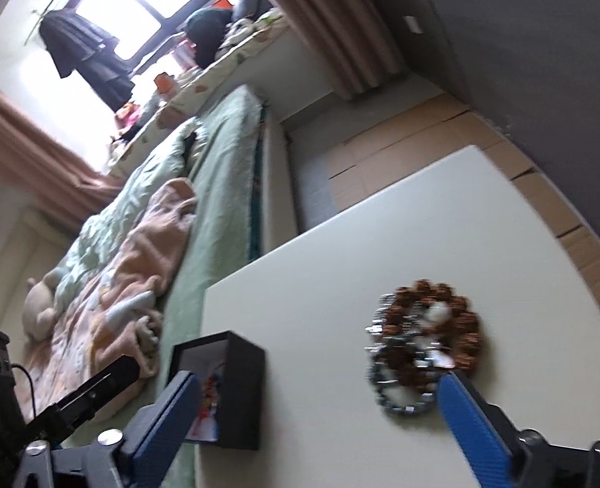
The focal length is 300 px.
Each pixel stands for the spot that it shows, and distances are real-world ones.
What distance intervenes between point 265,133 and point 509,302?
1300mm

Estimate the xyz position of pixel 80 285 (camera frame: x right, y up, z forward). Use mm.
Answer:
(-956, -138, 1049)

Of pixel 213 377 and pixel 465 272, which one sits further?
pixel 213 377

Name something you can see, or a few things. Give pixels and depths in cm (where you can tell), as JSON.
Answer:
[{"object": "box", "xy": [236, 394], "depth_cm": 26.6}, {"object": "brown bracelet", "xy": [441, 326]}]

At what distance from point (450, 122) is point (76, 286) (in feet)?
5.658

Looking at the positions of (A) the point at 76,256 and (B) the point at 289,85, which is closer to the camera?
(A) the point at 76,256

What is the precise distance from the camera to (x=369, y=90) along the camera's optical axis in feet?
5.333

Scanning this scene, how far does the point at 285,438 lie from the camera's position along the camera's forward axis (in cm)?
24.8

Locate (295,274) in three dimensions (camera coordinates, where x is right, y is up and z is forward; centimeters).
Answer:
(-0.6, -3.8, 37.6)

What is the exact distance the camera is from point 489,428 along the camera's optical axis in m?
0.061

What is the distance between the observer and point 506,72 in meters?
0.612

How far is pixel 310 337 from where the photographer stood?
0.307 m

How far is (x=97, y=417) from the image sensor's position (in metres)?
0.446

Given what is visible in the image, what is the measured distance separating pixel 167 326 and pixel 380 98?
5.037 ft

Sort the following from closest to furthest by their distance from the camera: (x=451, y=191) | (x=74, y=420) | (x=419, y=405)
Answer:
(x=74, y=420) → (x=419, y=405) → (x=451, y=191)

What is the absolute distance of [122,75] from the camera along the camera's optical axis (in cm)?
177.6

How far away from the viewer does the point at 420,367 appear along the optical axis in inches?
8.11

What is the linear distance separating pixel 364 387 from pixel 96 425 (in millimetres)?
639
